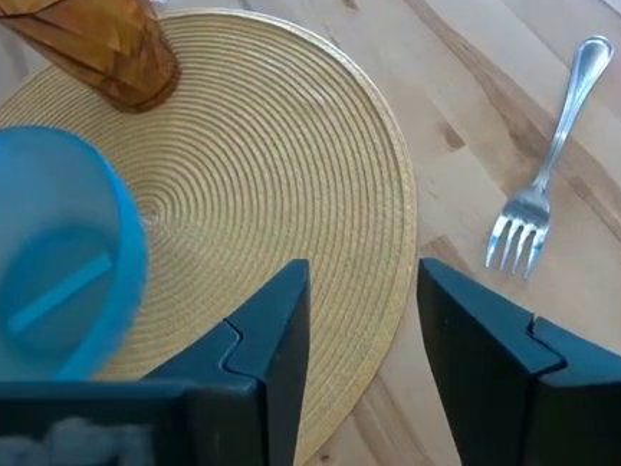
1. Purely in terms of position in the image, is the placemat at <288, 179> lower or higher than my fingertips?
higher
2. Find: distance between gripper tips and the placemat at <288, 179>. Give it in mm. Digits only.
208
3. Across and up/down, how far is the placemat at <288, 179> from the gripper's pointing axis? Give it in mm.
left by 39, down by 37
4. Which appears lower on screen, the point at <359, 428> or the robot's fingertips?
the point at <359, 428>
